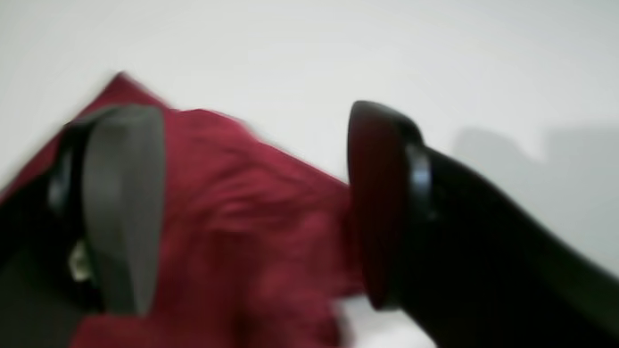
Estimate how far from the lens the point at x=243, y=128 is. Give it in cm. 28.0 centimetres
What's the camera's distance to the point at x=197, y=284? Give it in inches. 10.0 inches
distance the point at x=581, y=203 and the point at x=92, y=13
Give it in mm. 321 millimetres
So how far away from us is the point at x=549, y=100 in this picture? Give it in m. 0.252 metres
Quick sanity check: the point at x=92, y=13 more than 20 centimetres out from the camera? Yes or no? yes
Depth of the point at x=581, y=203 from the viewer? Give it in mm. 237 millimetres
